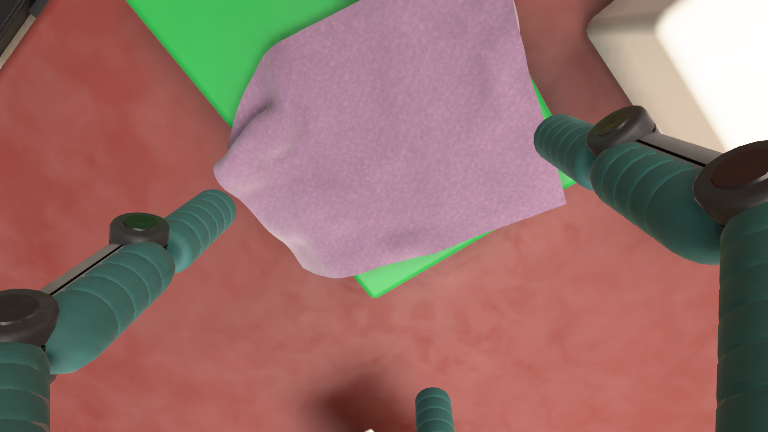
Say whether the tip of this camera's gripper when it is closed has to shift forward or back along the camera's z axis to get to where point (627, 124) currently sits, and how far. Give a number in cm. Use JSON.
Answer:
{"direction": "back", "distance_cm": 6.7}

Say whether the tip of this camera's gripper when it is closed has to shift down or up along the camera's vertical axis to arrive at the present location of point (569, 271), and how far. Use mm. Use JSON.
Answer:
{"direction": "down", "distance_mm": 26}

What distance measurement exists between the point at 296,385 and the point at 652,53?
36.5 centimetres

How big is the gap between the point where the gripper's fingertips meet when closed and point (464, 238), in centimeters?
10.9

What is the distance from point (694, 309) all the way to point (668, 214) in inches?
13.56

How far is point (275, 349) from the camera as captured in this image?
0.375m

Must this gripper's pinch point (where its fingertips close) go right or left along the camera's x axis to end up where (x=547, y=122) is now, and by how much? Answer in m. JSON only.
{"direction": "right", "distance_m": 0.047}

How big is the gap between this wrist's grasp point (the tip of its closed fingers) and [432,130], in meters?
0.102

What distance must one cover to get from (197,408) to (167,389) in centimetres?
3.4

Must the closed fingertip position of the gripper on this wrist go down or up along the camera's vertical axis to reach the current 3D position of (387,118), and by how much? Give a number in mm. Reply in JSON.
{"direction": "up", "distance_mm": 72}

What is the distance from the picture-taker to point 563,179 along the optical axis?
0.254m

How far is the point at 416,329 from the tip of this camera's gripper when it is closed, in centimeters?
21.1

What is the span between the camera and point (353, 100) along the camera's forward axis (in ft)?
0.779

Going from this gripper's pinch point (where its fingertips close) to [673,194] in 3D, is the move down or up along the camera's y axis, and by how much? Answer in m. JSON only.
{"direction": "up", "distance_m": 0.021}

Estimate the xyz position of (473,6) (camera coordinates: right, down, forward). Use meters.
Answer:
(0.046, -0.107, 0.217)

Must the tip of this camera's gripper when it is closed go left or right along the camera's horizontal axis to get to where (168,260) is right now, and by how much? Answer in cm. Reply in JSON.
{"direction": "left", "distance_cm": 6.4}

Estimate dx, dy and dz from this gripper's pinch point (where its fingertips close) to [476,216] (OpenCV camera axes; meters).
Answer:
(0.051, -0.017, 0.094)

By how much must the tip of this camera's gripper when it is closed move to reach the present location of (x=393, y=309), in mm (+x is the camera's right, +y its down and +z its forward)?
(2, 61, 188)

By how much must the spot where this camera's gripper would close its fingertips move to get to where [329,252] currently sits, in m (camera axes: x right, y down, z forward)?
(-0.041, 0.006, 0.108)

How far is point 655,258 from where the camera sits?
32.7 cm
